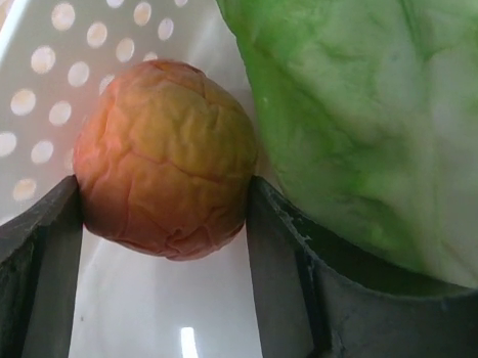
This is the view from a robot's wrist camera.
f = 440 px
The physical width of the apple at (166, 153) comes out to 6 centimetres.
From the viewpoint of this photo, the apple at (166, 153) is 13 centimetres away.
